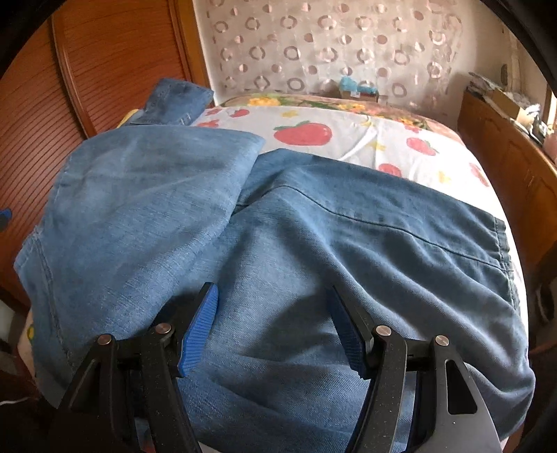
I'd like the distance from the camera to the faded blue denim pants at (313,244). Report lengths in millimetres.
130

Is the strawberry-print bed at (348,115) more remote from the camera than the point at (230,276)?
yes

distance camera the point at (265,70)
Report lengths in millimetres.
1588

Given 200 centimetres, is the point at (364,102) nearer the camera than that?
yes

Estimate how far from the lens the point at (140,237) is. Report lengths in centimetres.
12.2

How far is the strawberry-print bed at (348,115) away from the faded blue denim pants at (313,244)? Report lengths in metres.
0.275

